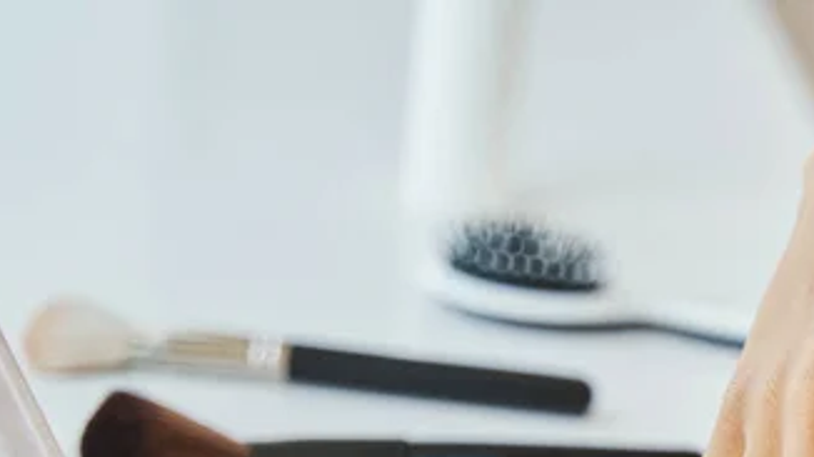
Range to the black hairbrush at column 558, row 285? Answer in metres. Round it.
Somewhere near 0.93 metres.
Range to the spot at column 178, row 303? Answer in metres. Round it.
Somewhere near 0.91 metres.
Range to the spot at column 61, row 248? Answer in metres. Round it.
Somewhere near 0.92 metres.
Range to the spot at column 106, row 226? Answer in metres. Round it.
Somewhere near 0.94 metres.
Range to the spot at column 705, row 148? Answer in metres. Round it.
Somewhere near 1.08 metres.
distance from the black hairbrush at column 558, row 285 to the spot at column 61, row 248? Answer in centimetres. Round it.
That's roughly 17 centimetres.
